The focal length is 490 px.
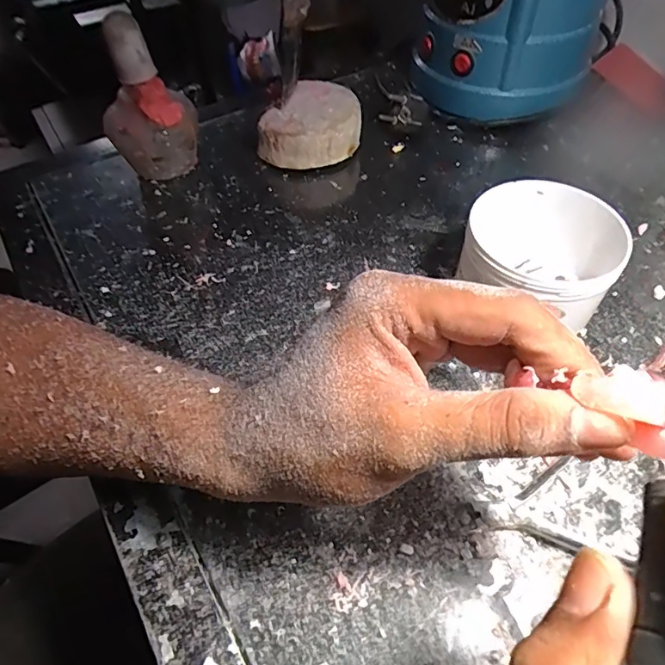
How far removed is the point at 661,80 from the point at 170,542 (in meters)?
0.606

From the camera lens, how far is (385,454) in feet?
0.492

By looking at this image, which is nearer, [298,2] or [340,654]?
[340,654]

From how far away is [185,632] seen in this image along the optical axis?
0.223 m

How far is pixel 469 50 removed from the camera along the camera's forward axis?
1.429ft

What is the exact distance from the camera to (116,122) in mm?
418

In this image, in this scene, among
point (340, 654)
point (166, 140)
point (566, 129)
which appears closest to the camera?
point (340, 654)

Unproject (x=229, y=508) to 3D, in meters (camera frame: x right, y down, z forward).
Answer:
(-0.054, 0.092, 0.256)

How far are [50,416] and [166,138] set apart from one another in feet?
0.898

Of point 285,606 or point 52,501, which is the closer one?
point 285,606

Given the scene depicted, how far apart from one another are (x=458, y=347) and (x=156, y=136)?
0.340m

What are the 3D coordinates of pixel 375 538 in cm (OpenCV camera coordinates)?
(2.1, 10.2, 24.2)

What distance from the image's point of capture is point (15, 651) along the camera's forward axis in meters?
0.400

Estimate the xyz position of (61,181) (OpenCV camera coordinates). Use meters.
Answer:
(-0.246, -0.137, 0.451)

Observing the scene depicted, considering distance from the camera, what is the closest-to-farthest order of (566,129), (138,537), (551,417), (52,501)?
(551,417) → (138,537) → (566,129) → (52,501)

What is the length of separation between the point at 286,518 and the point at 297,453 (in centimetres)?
9.9

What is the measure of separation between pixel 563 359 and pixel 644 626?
7.0 cm

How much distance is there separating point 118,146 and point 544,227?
36.0 centimetres

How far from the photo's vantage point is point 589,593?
0.357 ft

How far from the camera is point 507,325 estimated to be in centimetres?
14.9

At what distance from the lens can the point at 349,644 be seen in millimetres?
215

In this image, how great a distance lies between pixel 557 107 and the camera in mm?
487

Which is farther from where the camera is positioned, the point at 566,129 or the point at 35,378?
the point at 566,129
